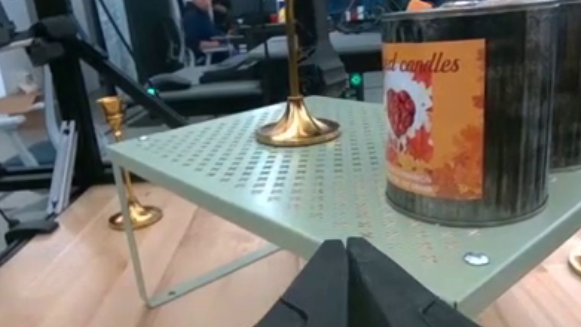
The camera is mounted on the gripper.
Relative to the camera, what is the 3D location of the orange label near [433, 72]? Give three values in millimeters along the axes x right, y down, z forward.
(52, -42, 192)
